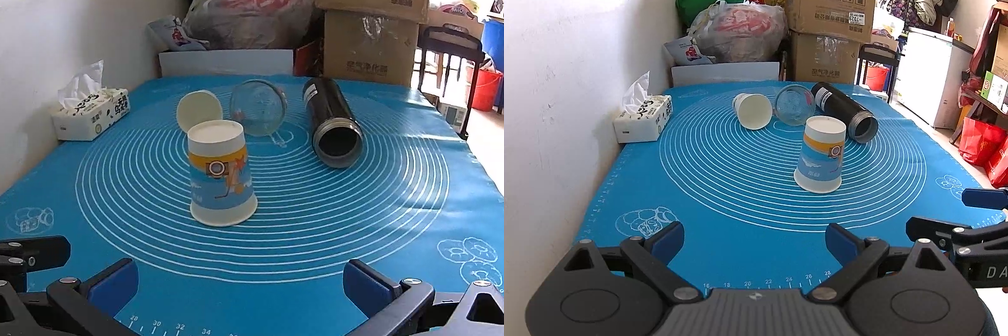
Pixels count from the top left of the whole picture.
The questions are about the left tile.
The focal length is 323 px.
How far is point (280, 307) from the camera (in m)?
0.230
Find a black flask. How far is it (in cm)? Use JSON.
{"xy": [333, 122], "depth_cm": 35.9}
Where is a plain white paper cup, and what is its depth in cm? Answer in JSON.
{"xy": [199, 110], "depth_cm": 45.7}
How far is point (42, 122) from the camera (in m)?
0.463
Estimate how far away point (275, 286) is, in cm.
24.8
